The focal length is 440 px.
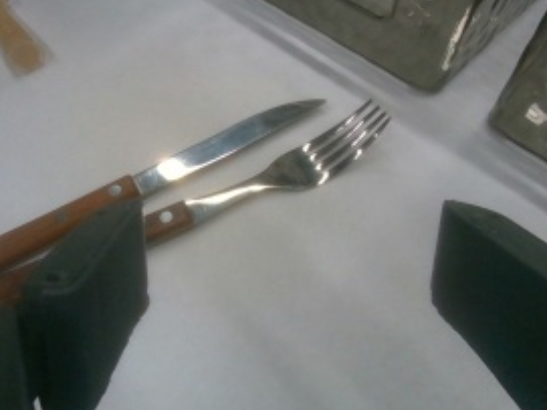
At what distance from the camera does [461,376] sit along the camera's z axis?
0.171 meters

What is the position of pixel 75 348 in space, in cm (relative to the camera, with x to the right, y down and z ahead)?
(-3.1, 2.2, 6.6)

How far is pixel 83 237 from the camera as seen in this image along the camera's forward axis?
0.264 ft

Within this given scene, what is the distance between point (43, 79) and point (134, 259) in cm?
21.5

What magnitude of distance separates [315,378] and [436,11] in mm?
168

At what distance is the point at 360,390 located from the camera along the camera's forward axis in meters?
0.169

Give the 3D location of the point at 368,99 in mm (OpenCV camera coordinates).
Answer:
(51, -57, 242)

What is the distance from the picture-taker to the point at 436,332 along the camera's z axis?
179 mm

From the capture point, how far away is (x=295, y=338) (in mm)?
179

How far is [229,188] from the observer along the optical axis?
8.31 inches

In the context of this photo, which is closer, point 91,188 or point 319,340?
point 319,340

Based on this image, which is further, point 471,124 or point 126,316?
point 471,124

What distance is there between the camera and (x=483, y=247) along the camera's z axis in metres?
0.086

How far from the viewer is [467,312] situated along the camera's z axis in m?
0.092

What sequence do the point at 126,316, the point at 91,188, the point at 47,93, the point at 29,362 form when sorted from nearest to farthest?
the point at 29,362
the point at 126,316
the point at 91,188
the point at 47,93

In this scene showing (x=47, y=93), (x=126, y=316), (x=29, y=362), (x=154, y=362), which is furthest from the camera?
(x=47, y=93)

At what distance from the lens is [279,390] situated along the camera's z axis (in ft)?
0.554

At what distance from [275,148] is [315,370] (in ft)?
0.356

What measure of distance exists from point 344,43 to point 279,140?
78 mm

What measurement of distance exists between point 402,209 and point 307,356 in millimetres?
81

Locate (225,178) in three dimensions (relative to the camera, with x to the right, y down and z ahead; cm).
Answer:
(-2.4, -1.3, 21.8)

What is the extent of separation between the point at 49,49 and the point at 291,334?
0.756 ft
